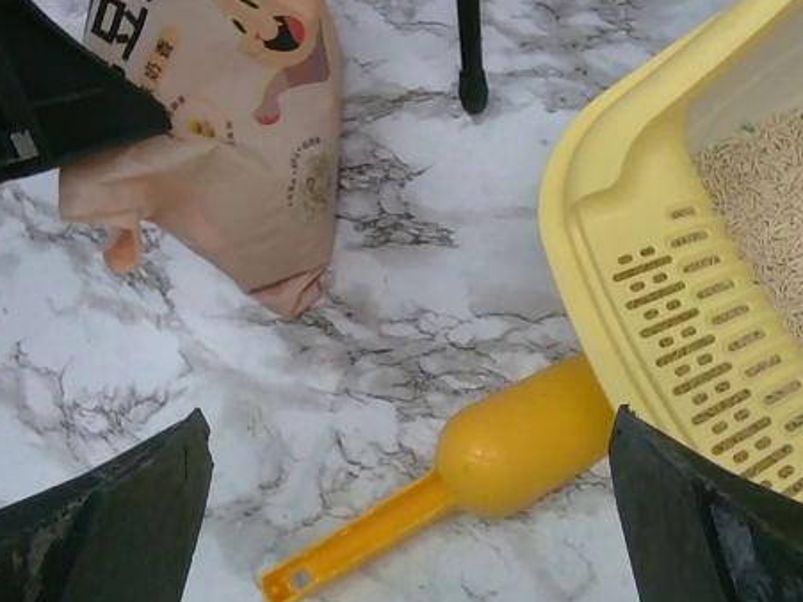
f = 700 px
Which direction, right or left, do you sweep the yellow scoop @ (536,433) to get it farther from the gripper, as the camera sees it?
right

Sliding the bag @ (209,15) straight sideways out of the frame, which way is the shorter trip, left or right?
left

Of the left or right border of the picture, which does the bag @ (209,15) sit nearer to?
left

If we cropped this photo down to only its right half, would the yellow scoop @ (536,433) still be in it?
yes

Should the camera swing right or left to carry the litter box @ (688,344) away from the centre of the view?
left

